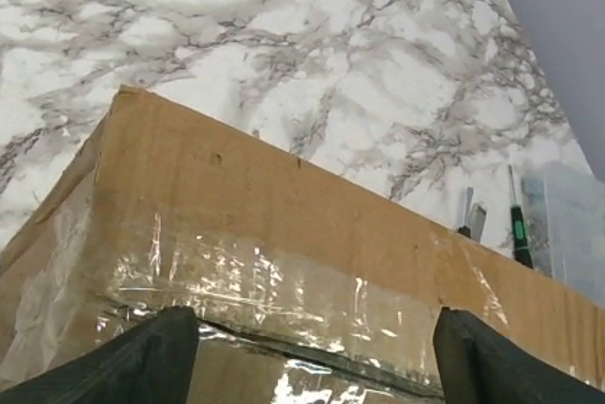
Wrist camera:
1. Is the box near column 307, row 258 at a distance of less than 1.2 inches from the tips of the gripper fingers?
No.
